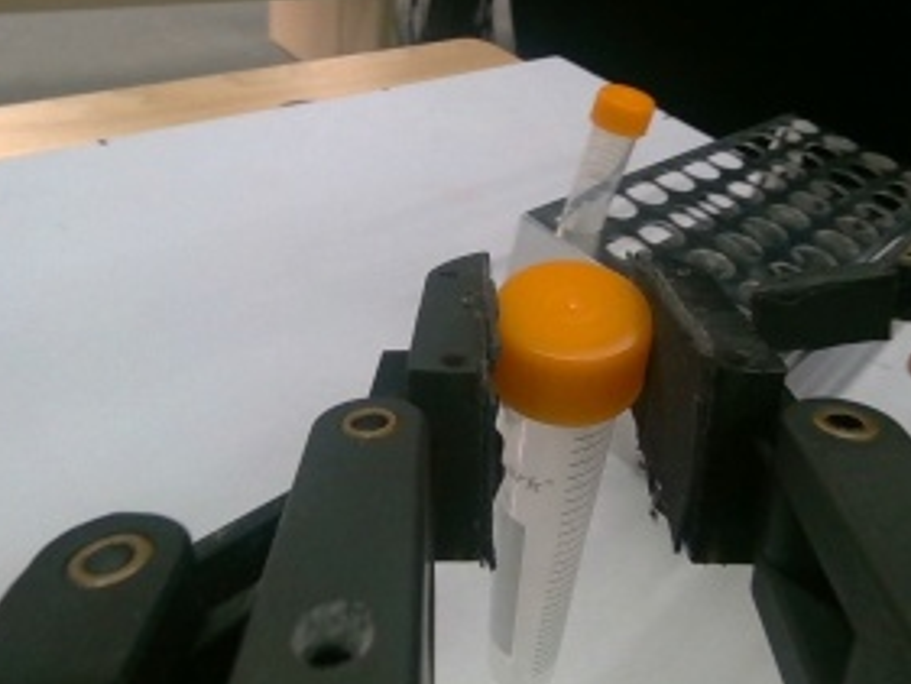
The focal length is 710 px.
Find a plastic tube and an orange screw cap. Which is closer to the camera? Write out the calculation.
Plastic tube: pixel (620, 115), depth ≈ 24.2 cm
Orange screw cap: pixel (572, 309), depth ≈ 9.7 cm
Comparison: 9.7 < 24.2
Closer to the camera: orange screw cap
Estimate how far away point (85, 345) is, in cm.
27.8
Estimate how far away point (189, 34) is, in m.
2.159
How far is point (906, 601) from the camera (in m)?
0.048
